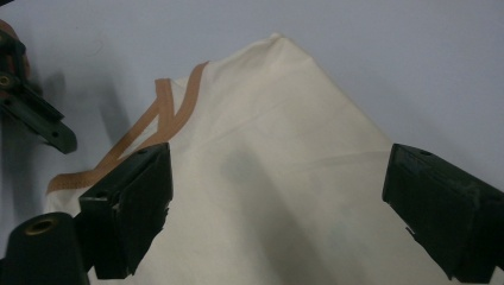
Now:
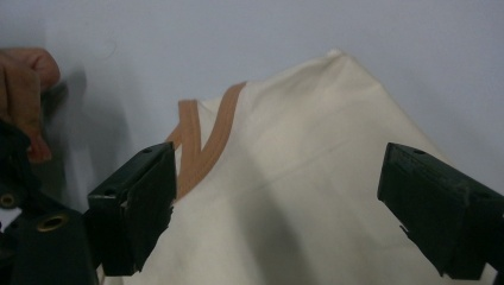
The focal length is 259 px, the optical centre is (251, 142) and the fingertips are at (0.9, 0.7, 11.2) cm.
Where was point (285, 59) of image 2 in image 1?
[239, 43]
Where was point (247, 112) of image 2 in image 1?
[210, 84]
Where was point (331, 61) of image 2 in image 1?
[274, 42]
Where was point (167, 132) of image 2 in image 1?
[146, 105]
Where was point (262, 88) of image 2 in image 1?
[220, 65]
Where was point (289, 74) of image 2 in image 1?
[242, 53]
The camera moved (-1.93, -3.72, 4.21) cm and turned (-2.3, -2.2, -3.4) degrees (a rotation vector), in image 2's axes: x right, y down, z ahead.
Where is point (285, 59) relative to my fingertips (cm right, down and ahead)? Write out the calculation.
In image 1: (239, 43)
Lens distortion: small
Corrected for the turn = (239, 43) rotated by (2.3, 2.2, 3.4) degrees = (255, 31)
Disparity in x = 255 - 285 = -30 px
Pixels from centre = 255 - 251 = 4 px
Depth = (focal length · move right - pixels from centre · move ahead) / disparity = (259 · (-1.93) - 4 · 4.21) / (-30) = (-499.87 - 16.84) / (-30) = -516.71 / (-30) = 17.2 cm
Right of the camera = (x - centre x) · depth / focal length = (285 - 251) · 17.2 / 259 = 2.3 cm
Down from the camera = (y - centre y) · depth / focal length = (59 - 142) · 17.2 / 259 = -5.5 cm
From the fingertips = (right, down, depth) - fingertips = (2.3, -5.5, 17.2) - (0.9, 0.7, 11.2) = (1.4, -6.2, 6.0) cm
Is that point where the fingertips would close? no
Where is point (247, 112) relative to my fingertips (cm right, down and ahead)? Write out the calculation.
In image 1: (210, 84)
Lens distortion: small
Corrected for the turn = (210, 84) rotated by (2.3, 2.2, 3.4) degrees = (224, 71)
Disparity in y = 71 - 112 = -41 px
Pixels from centre = 71 - 142 = -71 px
Depth = (focal length · move down - pixels from centre · move ahead) / disparity = (259 · (-3.72) - (-71) · 4.21) / (-41) = (-963.48 - (-298.91)) / (-41) = -664.57 / (-41) = 16.2 cm
Right of the camera = (x - centre x) · depth / focal length = (247 - 251) · 16.2 / 259 = -0.3 cm
Down from the camera = (y - centre y) · depth / focal length = (112 - 142) · 16.2 / 259 = -1.9 cm
From the fingertips = (right, down, depth) - fingertips = (-0.3, -1.9, 16.2) - (0.9, 0.7, 11.2) = (-1.2, -2.6, 5.0) cm
Is that point where the fingertips would close? no
